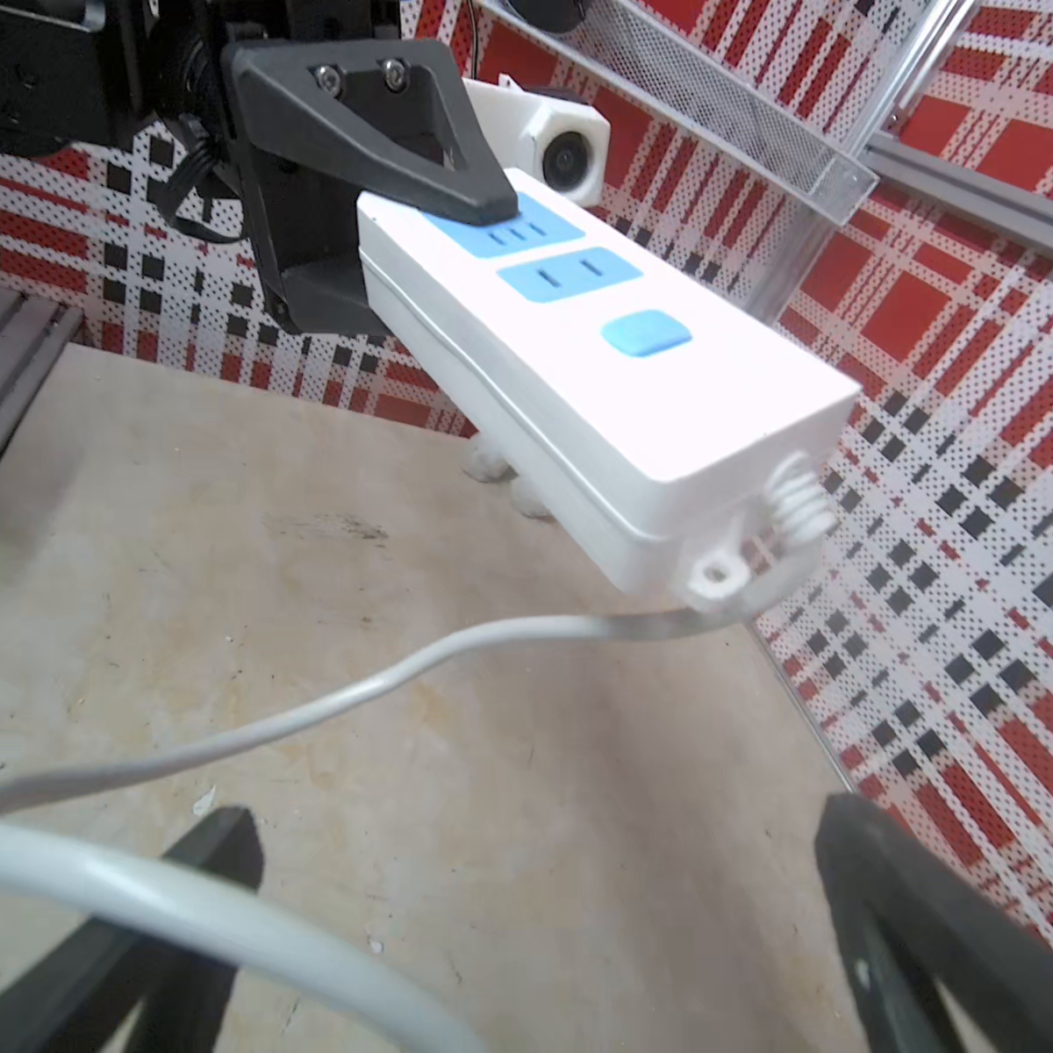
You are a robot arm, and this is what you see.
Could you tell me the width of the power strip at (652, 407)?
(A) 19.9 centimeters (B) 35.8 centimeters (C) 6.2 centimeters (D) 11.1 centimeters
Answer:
(C) 6.2 centimeters
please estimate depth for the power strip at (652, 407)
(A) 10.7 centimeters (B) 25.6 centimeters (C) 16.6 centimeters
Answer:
(A) 10.7 centimeters
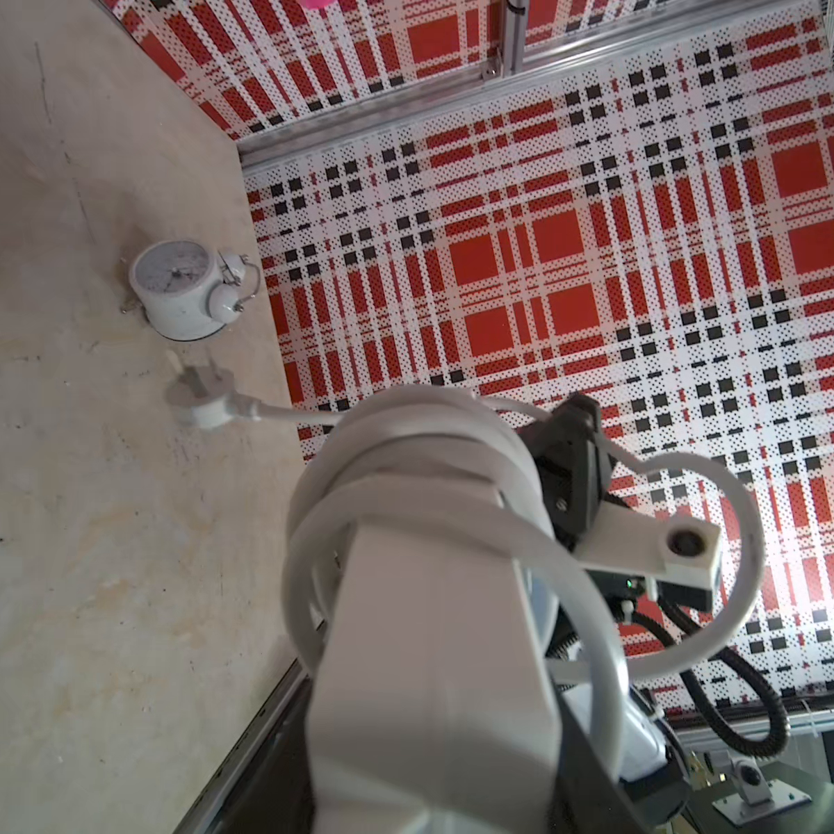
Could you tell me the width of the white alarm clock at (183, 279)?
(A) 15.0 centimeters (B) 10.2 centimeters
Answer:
(B) 10.2 centimeters
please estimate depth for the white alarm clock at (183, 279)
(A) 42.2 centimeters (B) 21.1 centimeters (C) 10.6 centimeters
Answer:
(A) 42.2 centimeters
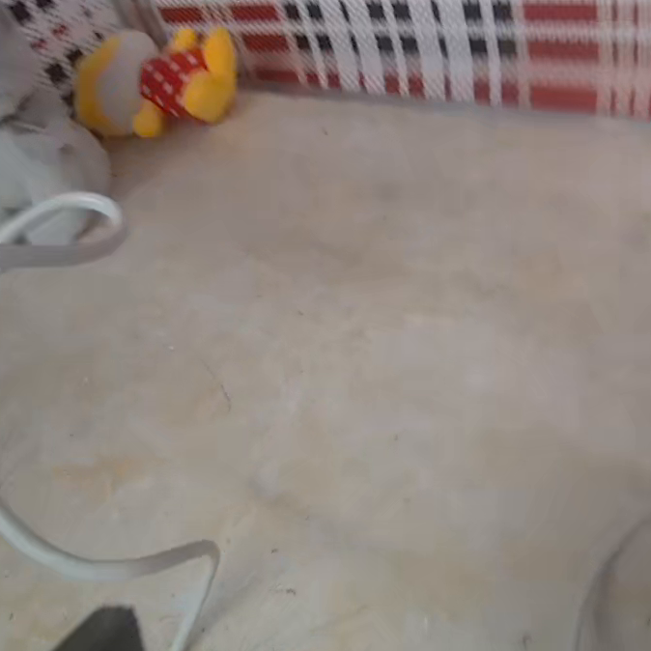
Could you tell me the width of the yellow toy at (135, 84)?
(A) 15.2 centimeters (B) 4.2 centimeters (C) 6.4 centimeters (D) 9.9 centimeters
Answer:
(D) 9.9 centimeters
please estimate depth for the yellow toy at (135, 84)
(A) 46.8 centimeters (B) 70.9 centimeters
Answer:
(B) 70.9 centimeters
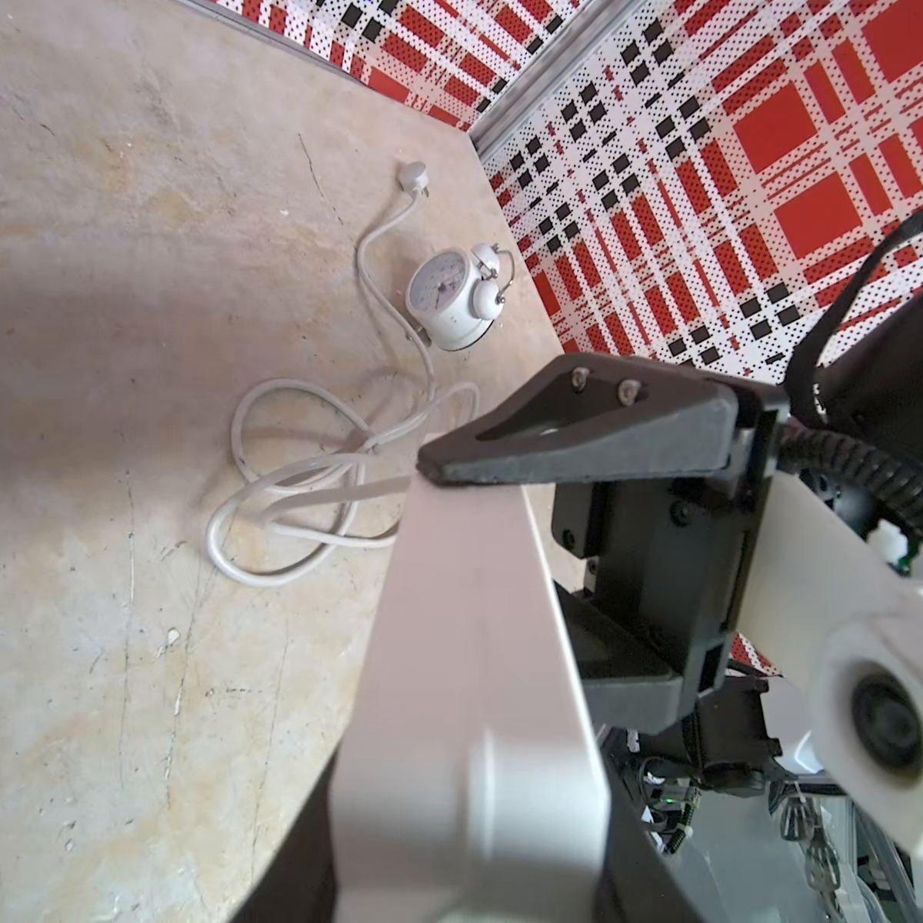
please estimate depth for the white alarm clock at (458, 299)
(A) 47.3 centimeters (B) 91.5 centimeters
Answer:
(A) 47.3 centimeters
